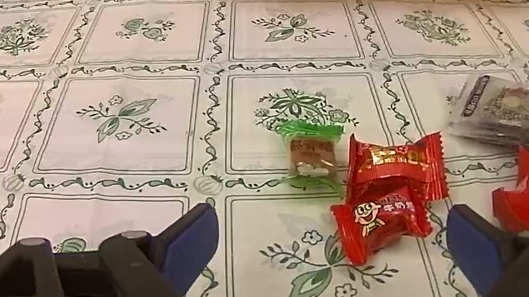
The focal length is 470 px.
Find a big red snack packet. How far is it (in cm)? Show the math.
Location: (410, 164)
Endpoints: (347, 169), (443, 166)
Size in pixels = √((443 − 347)² + (169 − 166)²) = 96 px
Real size ≈ 4.4 cm
Distance = focal length × real size / size in pixels = 470 × 4.4 / 96 = 21.5 cm
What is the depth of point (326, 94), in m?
0.264
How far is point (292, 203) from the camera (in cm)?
20.5
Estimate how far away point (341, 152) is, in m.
0.230
